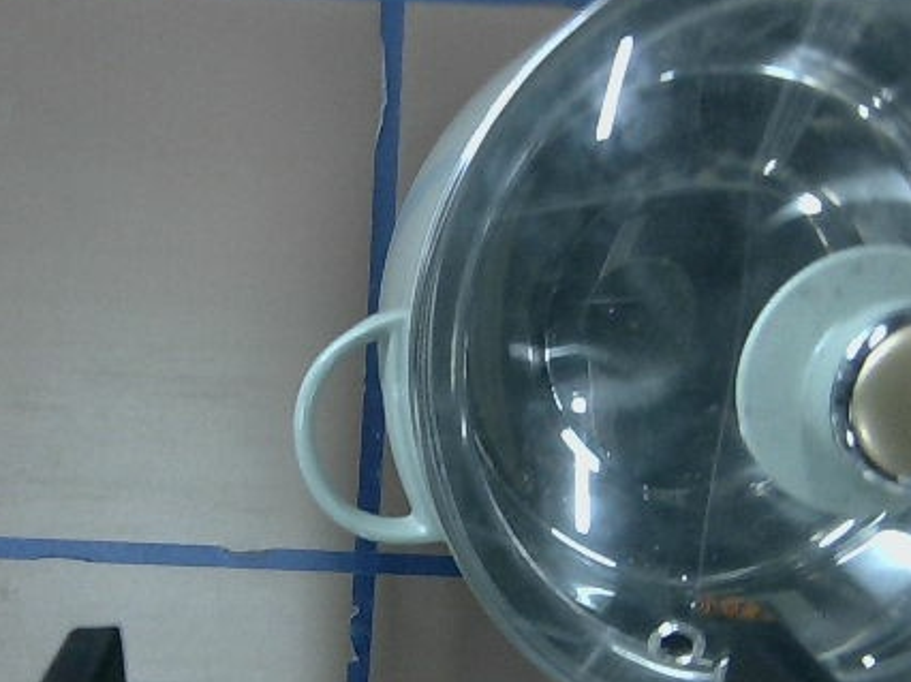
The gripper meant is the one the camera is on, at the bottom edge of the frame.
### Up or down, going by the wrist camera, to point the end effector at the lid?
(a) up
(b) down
a

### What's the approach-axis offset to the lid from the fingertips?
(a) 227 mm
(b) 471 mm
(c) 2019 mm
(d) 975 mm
a

